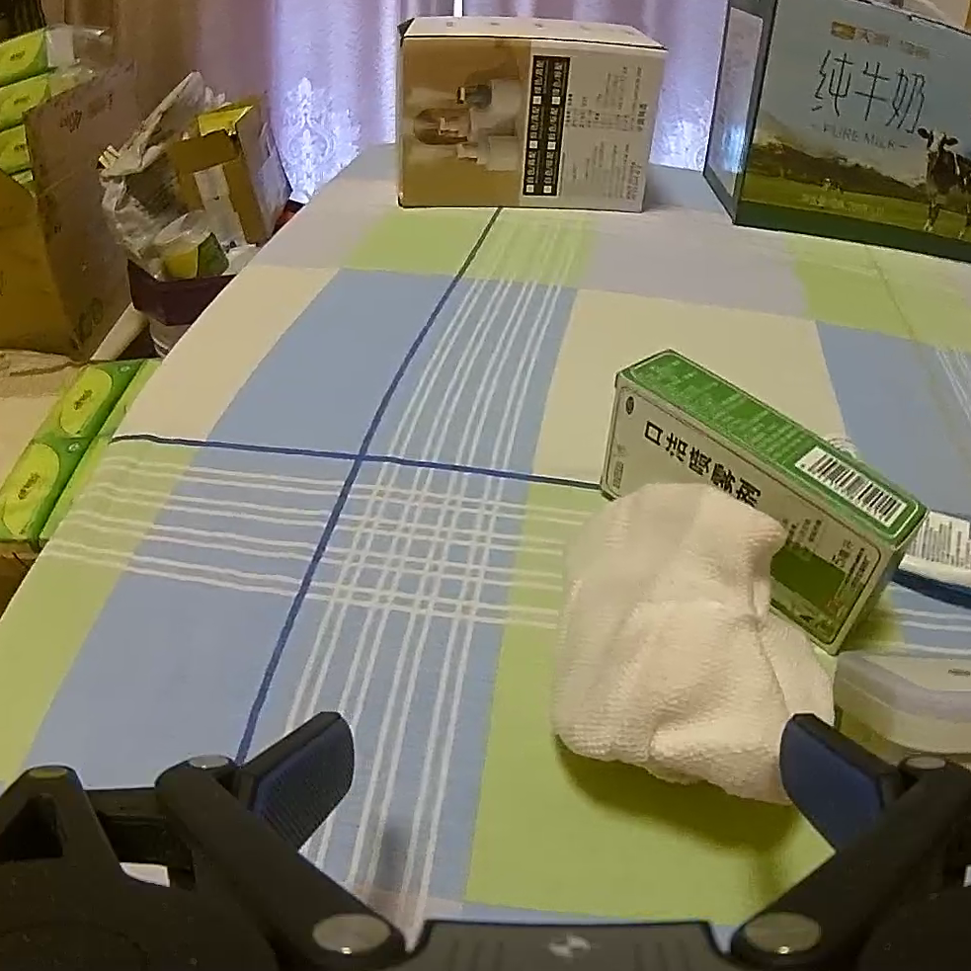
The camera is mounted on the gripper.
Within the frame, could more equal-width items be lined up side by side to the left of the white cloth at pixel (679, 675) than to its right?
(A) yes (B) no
(A)
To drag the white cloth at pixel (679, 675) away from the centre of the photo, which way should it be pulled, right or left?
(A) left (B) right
(B)
